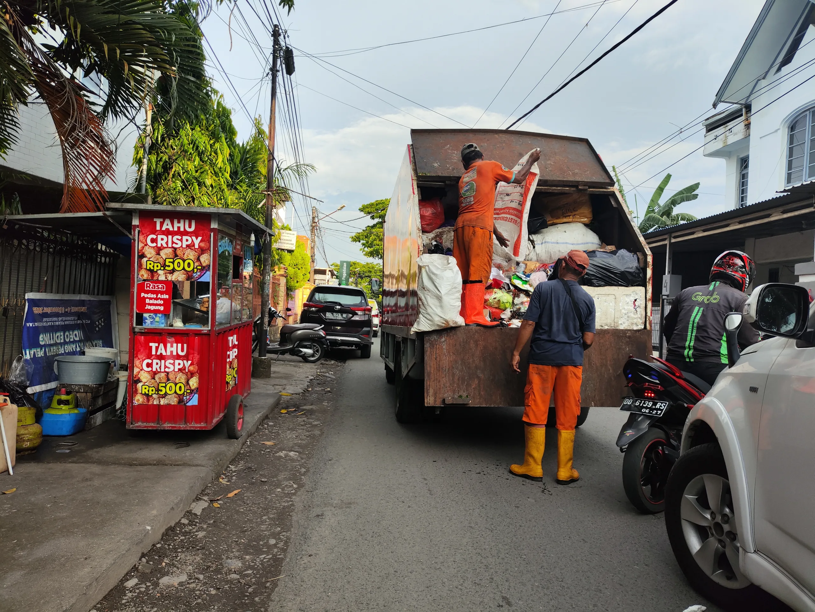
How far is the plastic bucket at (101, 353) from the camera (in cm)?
657.4
